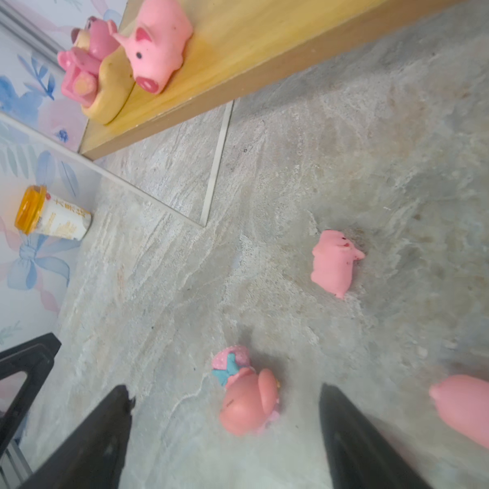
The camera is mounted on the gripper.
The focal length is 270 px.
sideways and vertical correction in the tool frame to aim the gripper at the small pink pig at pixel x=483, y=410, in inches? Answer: Right 5.5 inches, down 2.2 inches
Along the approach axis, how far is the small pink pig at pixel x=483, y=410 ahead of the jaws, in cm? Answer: About 3.6 centimetres
